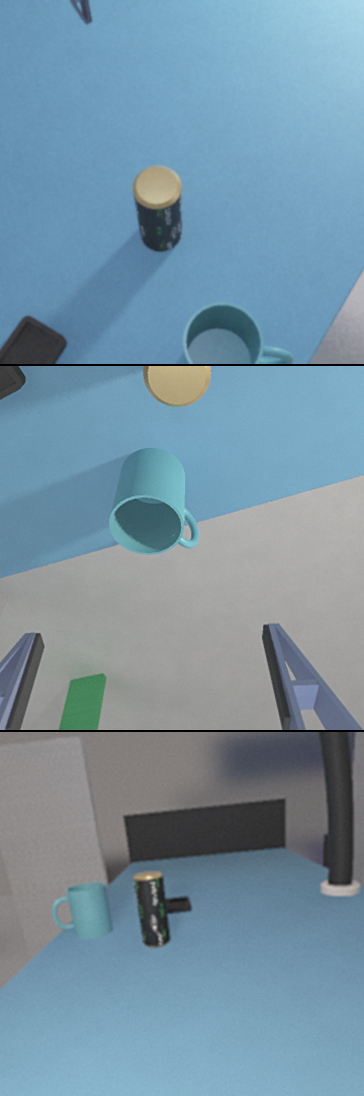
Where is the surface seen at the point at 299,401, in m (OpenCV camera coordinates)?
(0.130, -0.162, 0.490)

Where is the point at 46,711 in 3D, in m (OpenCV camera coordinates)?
(-0.778, 0.935, 2.545)

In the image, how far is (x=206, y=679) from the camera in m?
2.32

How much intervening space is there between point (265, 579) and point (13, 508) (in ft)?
4.56

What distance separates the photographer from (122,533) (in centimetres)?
50.3

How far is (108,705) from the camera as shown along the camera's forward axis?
8.179ft

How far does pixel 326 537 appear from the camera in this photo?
169.8 cm

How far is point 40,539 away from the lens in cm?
62.3

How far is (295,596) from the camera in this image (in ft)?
6.27

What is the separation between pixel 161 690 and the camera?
2393 mm

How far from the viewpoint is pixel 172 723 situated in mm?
2610

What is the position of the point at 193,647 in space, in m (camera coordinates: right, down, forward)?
(0.056, 0.481, 2.146)

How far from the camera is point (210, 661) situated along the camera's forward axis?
2.22 meters
